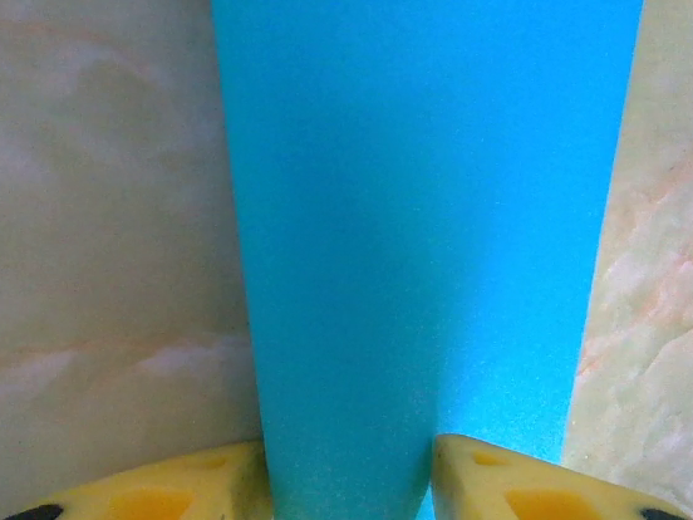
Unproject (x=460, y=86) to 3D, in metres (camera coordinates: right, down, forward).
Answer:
(0.018, -0.027, 0.077)

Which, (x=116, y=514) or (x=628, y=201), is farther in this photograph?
(x=628, y=201)

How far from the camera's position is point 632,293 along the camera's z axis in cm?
13.6

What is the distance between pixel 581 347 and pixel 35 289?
0.415ft

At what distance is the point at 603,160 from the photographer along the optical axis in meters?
0.108

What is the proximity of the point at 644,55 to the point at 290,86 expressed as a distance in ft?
0.286

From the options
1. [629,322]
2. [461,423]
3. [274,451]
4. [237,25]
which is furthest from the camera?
[629,322]

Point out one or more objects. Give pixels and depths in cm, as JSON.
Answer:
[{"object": "paper", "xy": [428, 224], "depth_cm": 8.1}]

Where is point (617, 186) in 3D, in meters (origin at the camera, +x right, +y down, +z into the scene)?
(0.064, -0.017, 0.117)

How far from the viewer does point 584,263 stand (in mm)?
117

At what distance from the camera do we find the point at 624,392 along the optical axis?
153 mm

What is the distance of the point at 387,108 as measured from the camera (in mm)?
70

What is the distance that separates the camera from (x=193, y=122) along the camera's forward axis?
66 mm

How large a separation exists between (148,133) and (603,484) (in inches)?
3.14

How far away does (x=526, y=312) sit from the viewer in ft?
0.357

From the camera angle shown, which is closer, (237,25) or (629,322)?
(237,25)

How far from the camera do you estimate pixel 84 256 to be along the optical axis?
0.213 feet

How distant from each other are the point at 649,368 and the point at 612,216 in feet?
0.218
